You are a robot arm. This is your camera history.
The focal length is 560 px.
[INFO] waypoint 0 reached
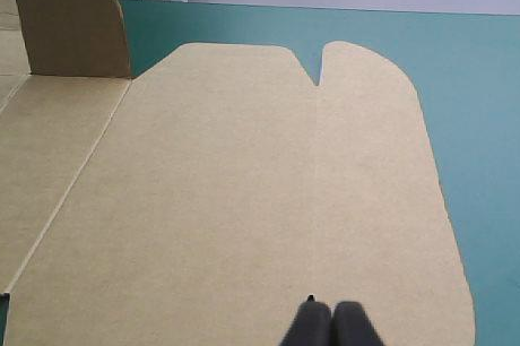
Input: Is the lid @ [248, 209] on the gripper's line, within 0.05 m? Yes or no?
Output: no
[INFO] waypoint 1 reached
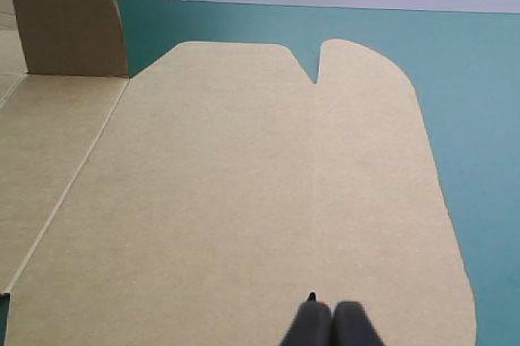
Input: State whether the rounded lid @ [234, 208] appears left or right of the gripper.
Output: left
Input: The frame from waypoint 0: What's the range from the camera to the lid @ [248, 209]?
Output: 0.403 m
